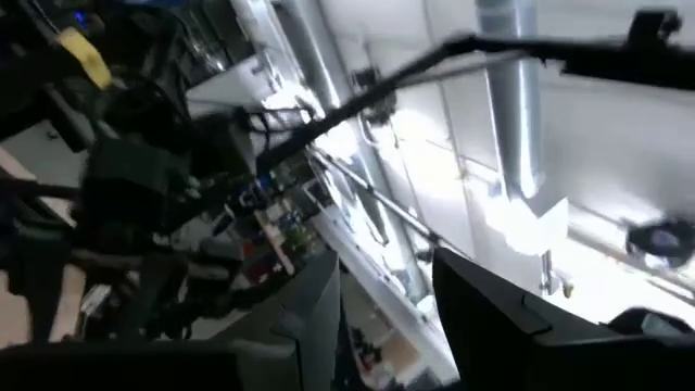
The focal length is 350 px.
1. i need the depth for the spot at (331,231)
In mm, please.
5701 millimeters
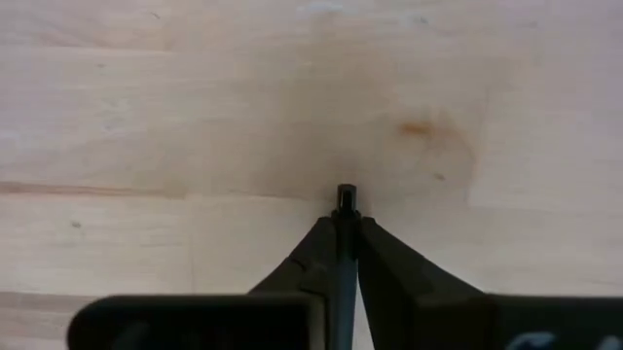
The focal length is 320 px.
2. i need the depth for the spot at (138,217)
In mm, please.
114 millimeters
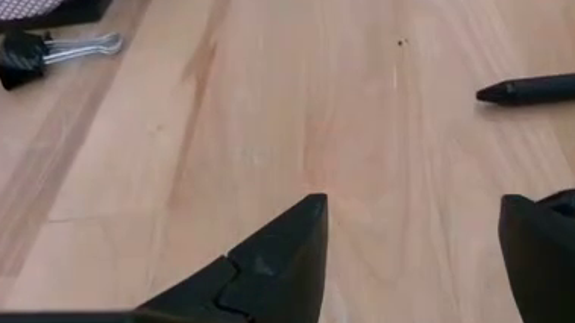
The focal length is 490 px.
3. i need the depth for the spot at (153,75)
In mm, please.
245 millimeters
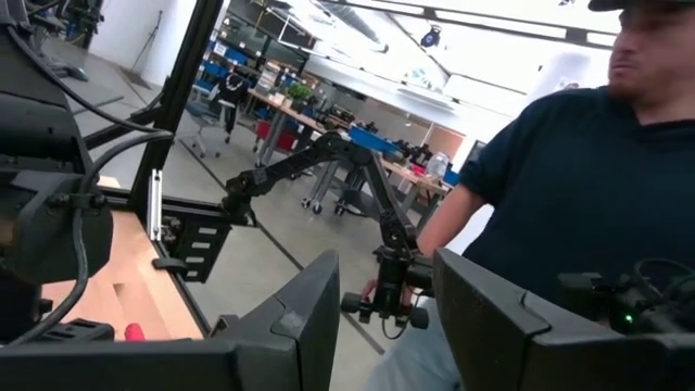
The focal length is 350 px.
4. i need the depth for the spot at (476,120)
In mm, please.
5192 millimeters
